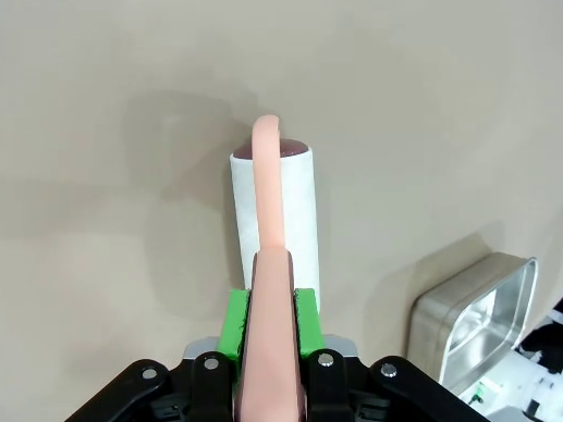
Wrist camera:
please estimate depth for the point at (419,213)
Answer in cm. about 32.9 centimeters
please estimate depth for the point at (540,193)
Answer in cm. about 47.9 centimeters
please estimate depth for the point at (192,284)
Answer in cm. about 23.2 centimeters
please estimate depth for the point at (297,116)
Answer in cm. about 24.4 centimeters
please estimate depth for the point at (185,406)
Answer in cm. about 10.0 centimeters
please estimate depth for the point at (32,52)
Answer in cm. about 15.5 centimeters
